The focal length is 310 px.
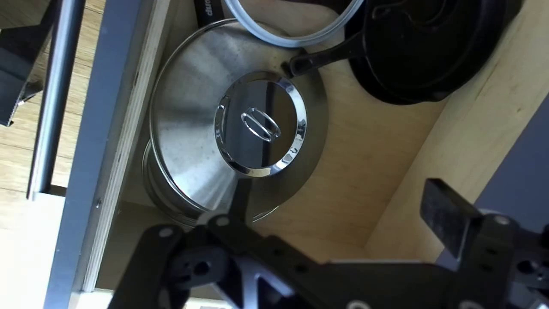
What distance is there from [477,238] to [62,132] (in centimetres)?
100.7

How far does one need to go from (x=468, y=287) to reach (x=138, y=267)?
8.7 cm

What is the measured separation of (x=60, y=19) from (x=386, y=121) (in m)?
0.362

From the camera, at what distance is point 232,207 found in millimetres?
128

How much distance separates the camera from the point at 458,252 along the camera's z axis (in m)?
0.129

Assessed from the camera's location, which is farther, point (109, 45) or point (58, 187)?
point (58, 187)

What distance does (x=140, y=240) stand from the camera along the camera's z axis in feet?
0.341

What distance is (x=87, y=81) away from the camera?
82.9cm

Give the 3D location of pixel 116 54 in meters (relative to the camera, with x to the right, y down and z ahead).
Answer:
(-0.109, -0.069, 0.213)

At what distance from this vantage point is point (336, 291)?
7.4 cm

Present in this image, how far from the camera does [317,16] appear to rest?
0.352 metres

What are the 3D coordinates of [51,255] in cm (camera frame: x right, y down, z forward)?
(-71.9, 31.9, 100.4)

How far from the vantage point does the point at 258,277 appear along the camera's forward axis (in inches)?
3.57

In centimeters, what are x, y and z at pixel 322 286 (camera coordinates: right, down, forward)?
(1.1, 3.1, 7.6)

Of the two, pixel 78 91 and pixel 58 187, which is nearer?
pixel 58 187

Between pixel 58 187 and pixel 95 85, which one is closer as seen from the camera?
pixel 95 85

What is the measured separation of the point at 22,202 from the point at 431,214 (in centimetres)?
111.6

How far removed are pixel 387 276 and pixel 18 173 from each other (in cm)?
108.4

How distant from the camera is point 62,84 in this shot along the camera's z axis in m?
0.240

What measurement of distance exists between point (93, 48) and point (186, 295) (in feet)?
2.879

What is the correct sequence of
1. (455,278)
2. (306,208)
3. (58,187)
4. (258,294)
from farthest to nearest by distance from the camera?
1. (306,208)
2. (58,187)
3. (258,294)
4. (455,278)

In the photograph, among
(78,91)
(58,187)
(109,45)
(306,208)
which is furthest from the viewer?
(78,91)

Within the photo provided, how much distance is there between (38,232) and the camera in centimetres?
96.1
